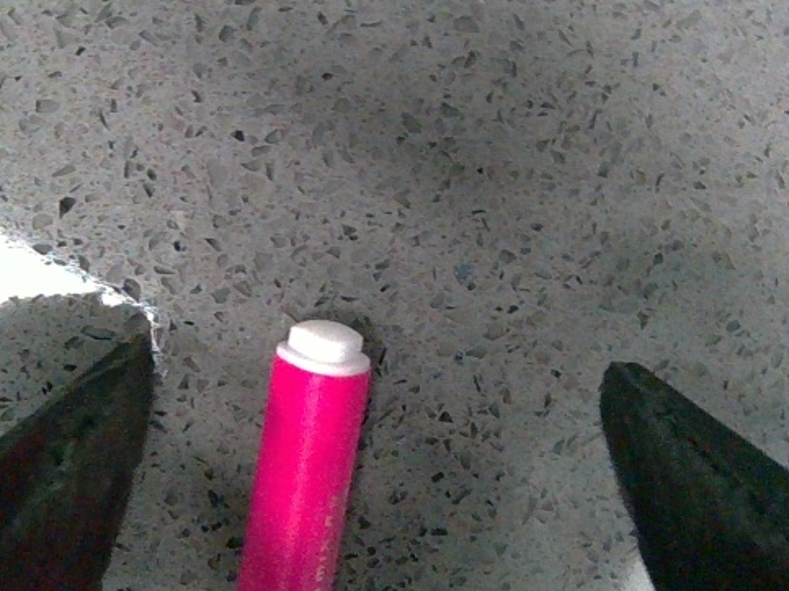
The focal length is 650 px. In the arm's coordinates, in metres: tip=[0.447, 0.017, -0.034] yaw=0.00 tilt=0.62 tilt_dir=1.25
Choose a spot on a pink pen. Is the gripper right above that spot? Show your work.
Pink pen: pixel (306, 475)
Going straight down, the gripper lands at: (378, 375)
Gap right in the picture ≈ -0.011 m
Gap up in the picture ≈ -0.014 m
Picture right, in the arm's axes = (cos(yaw), sin(yaw)) = (cos(0.00), sin(0.00)) = (1.000, 0.000)
Picture up, in the arm's axes = (-sin(yaw), cos(yaw)) = (0.000, 1.000)
Move = gap right × picture right + gap up × picture up = -0.011 × (1.000, 0.000) + (-0.014) × (0.000, 1.000) = (-0.011, -0.014) m
Target = tip + move = (0.447, 0.017) + (-0.011, -0.014) = (0.436, 0.003) m
Distance to move = √((-0.011)² + (-0.014)²) = 0.018 m
Lined up (within 0.02 m)? 0.018 < 0.02, so yes
